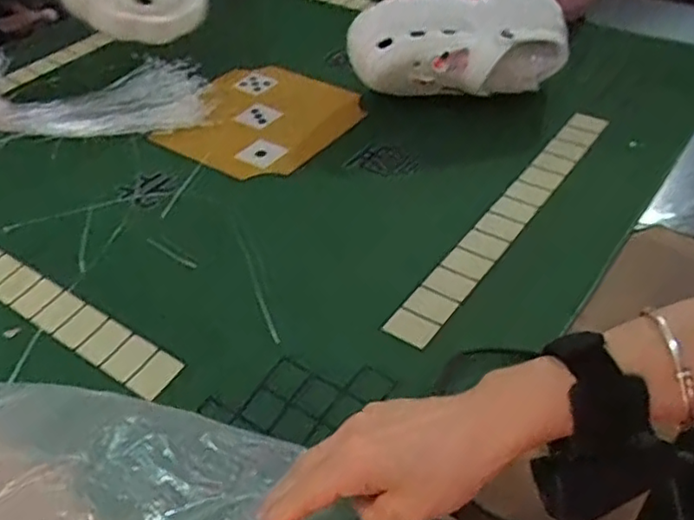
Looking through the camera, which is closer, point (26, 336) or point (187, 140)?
point (26, 336)

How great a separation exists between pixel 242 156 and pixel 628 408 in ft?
1.816

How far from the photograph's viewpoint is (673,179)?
2.353ft

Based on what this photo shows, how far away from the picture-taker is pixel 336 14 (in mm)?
1106

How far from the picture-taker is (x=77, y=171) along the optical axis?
28.56 inches

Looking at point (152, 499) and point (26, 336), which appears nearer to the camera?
point (152, 499)

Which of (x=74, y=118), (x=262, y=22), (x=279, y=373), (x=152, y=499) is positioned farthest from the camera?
(x=262, y=22)

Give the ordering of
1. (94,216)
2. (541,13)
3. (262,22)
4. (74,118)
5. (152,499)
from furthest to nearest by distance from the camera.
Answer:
(262,22)
(74,118)
(541,13)
(94,216)
(152,499)

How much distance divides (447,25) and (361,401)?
456 mm

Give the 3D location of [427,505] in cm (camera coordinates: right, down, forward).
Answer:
(4.0, 12.2, 33.0)

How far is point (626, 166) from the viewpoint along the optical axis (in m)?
0.945

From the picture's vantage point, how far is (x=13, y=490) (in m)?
0.432

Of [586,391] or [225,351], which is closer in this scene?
[586,391]

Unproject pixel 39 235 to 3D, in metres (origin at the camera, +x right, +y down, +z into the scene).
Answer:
(-0.305, -0.024, 0.673)

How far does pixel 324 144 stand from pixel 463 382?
354 millimetres

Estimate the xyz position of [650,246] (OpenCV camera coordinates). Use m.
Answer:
(0.312, -0.014, 0.677)

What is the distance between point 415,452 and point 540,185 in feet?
1.438

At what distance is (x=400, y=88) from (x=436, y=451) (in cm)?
56.3

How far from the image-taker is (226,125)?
2.632 ft

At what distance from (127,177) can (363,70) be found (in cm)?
30.0

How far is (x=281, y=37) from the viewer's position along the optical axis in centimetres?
120.9

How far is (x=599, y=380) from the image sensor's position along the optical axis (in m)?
0.316

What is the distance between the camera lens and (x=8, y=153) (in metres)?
0.766
